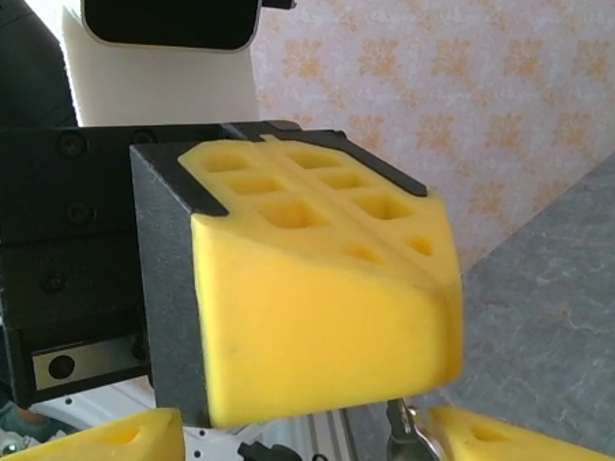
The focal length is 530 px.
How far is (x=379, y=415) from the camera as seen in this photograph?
24.48 inches

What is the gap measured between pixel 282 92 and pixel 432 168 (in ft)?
0.740

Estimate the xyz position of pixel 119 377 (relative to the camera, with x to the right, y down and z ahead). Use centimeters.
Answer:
(-4.8, 3.7, 13.5)

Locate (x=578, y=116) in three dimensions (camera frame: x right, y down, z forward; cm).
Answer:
(36.6, -15.3, 71.8)

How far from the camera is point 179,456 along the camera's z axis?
0.305ft

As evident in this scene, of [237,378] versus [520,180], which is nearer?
[237,378]

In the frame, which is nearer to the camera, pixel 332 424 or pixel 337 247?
pixel 337 247

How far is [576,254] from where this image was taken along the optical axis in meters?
0.589

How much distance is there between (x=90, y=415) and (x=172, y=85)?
388 millimetres

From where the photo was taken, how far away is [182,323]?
0.089 m

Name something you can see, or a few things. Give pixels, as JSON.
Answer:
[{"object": "key", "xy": [402, 441]}]

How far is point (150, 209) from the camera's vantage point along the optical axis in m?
0.096

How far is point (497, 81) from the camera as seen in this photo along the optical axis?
2.274 feet

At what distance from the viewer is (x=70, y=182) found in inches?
4.56

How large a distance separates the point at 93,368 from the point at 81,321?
14 millimetres

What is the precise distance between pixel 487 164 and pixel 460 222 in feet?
0.290

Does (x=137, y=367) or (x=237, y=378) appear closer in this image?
(x=237, y=378)

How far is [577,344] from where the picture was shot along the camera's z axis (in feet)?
1.640
